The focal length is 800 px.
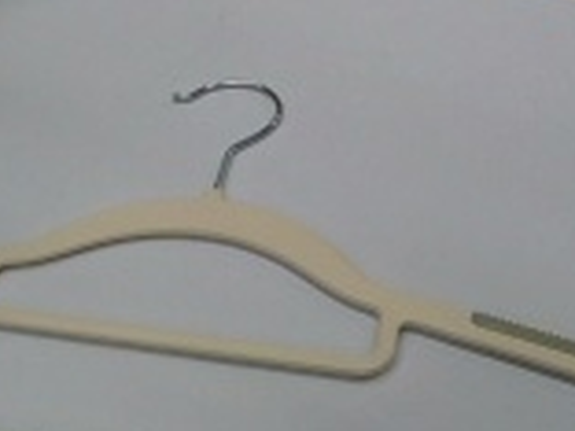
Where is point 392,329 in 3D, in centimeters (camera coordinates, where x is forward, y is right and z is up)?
(26.3, 3.4, -3.7)

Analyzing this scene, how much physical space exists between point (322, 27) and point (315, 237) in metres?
0.149

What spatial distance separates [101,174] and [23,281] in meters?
0.061

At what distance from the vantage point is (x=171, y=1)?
433mm

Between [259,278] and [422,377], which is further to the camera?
[259,278]

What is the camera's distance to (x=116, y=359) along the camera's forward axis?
0.863 feet

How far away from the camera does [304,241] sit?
11.61 inches

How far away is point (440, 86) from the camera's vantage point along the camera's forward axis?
1.177 ft

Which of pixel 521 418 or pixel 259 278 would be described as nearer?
pixel 521 418

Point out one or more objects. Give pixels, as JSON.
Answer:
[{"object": "hanger", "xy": [219, 222]}]

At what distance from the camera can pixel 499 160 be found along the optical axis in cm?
32.0

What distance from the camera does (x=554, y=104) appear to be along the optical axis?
1.127 feet

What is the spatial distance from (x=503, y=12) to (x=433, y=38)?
43mm

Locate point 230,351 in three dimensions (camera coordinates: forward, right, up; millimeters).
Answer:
(262, -19, -44)

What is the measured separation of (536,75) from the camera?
35.9cm

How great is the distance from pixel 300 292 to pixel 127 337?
6.1 cm

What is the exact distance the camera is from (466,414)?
0.787ft

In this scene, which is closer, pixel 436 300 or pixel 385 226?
pixel 436 300
